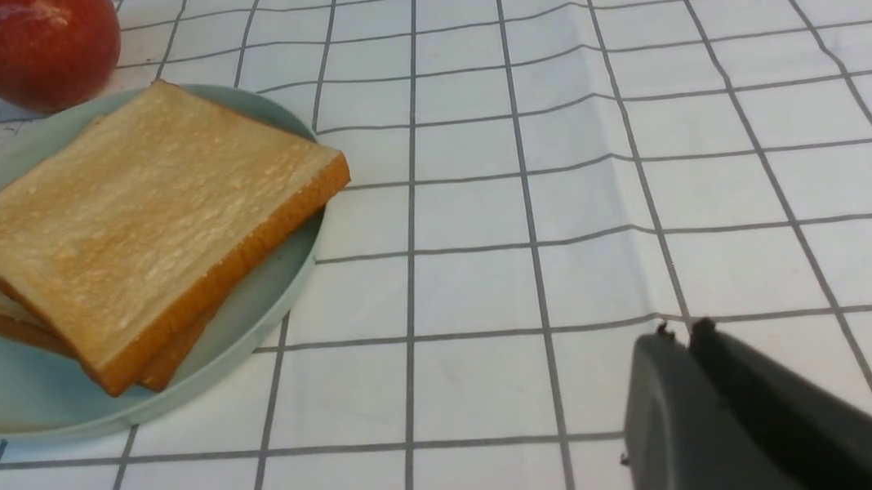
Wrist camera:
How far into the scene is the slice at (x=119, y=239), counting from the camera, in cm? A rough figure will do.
27
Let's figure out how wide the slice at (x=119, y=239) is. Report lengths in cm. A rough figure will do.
11
